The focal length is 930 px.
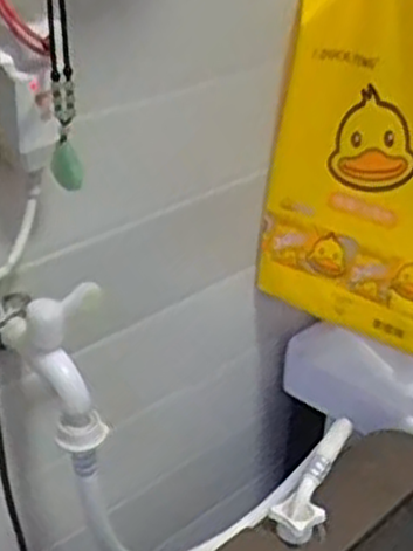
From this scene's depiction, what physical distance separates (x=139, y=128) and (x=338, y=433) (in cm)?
31.3

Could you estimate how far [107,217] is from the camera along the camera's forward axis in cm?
82.7

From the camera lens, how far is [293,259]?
0.884m

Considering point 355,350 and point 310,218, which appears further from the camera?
point 355,350

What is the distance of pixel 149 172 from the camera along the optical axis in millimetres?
829

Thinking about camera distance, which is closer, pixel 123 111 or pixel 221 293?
pixel 123 111

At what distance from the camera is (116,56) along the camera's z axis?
78.1 centimetres

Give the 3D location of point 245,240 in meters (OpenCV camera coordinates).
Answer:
(0.037, -0.033, 0.897)

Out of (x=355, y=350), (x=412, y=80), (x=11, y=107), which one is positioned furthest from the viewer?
(x=355, y=350)

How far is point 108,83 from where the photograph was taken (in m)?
0.789

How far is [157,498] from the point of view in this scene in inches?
36.19

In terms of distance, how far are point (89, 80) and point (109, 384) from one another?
10.93 inches

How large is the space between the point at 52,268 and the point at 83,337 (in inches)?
3.64

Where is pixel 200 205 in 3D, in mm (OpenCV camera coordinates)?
(-5, -63, 858)

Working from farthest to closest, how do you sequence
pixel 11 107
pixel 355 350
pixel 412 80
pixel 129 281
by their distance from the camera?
pixel 355 350 > pixel 129 281 > pixel 412 80 > pixel 11 107

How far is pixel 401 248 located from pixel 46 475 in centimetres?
36.8

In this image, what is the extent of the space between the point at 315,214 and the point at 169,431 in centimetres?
25.6

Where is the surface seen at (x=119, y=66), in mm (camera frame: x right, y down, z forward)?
(-69, -168, 784)

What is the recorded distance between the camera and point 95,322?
86.2 cm

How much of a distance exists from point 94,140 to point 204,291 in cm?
17.6

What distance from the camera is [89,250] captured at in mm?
823

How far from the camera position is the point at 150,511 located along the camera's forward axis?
3.012 ft

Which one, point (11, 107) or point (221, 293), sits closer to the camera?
point (11, 107)
